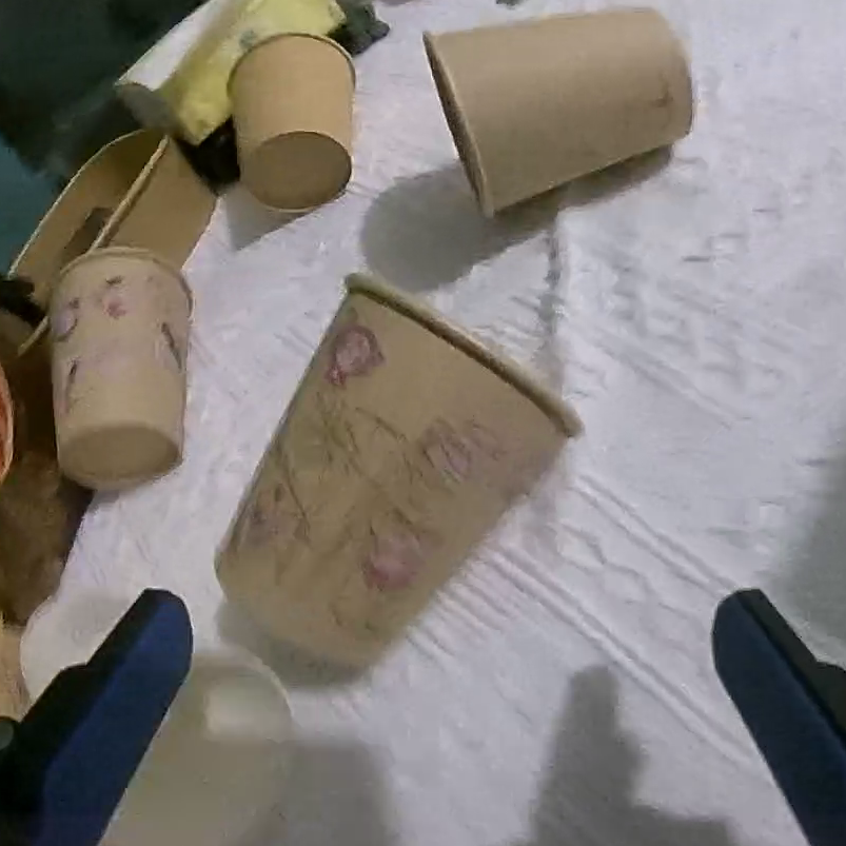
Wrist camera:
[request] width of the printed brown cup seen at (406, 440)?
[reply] 0.055 m
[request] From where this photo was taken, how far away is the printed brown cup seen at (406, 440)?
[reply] 0.141 m
